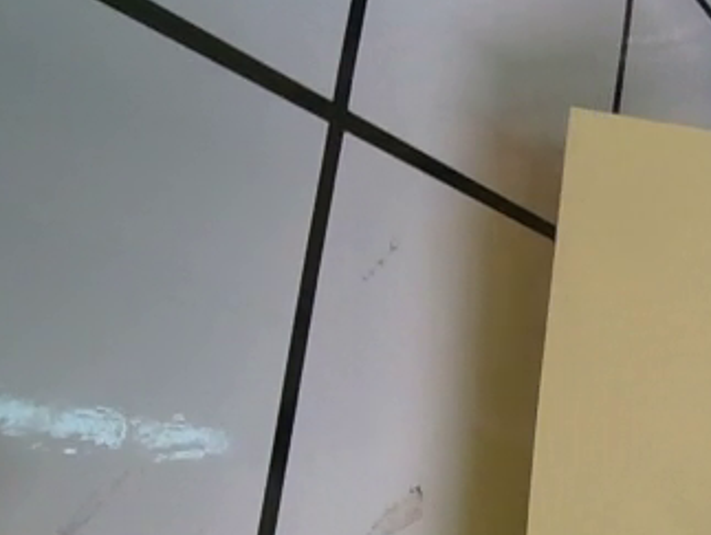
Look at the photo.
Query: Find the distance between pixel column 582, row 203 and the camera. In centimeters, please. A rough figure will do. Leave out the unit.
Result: 17
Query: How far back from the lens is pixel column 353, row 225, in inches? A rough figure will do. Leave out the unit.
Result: 6
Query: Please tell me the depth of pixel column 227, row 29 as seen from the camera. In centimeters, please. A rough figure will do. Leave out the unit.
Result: 14
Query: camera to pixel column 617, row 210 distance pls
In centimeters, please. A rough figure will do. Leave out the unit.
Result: 17
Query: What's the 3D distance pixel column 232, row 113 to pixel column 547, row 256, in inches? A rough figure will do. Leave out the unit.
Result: 4
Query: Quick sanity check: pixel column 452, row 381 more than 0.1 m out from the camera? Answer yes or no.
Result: yes
